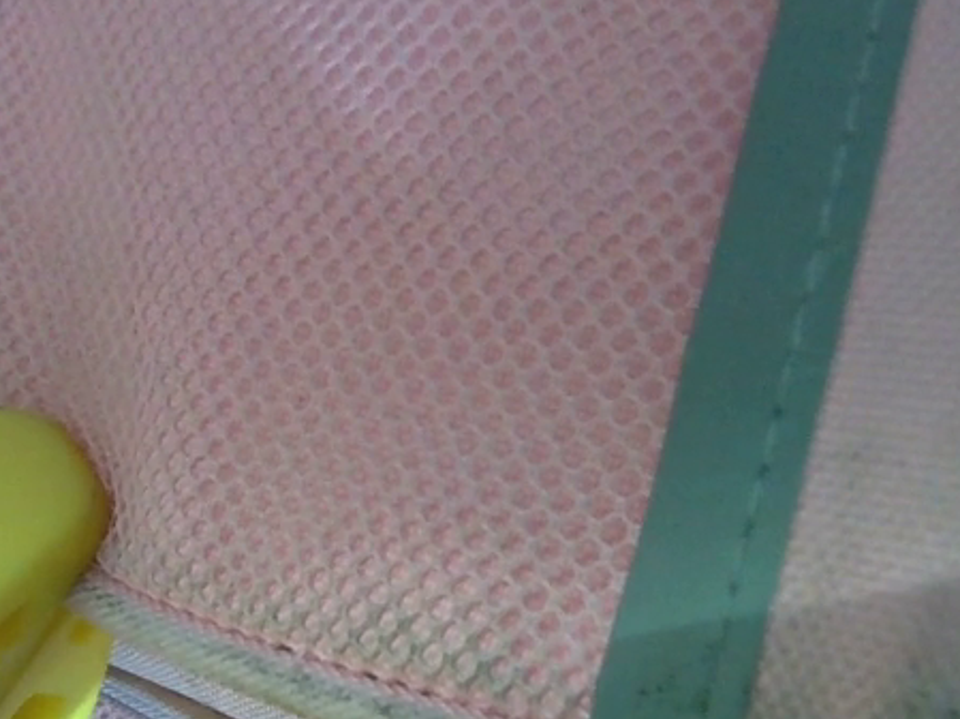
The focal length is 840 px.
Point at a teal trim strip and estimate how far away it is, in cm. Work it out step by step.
Location: (674, 687)
Endpoints: (692, 326), (832, 359)
Apparent size = √((832 - 692)² + (359 - 326)²) = 144 px
True size ≈ 1.1 cm
Depth = focal length × true size / apparent size = 840 × 1.1 / 144 = 6.4 cm
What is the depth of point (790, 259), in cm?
6.7
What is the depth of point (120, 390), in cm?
8.4
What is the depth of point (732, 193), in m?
0.07
